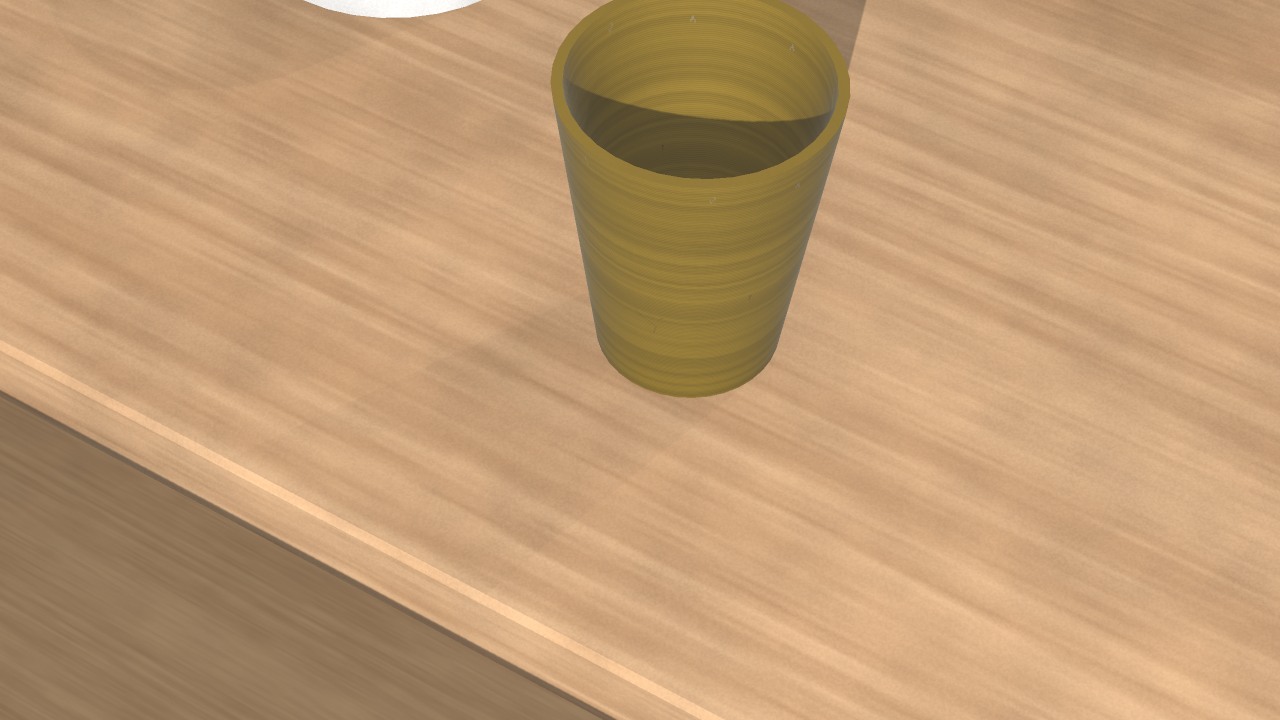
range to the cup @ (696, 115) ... 56.4 centimeters
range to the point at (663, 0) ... 53.7 centimeters
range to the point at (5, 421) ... 132.3 centimeters
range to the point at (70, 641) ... 121.8 centimeters
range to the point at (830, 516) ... 54.6 centimeters
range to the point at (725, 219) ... 50.2 centimeters
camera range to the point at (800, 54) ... 53.4 centimeters
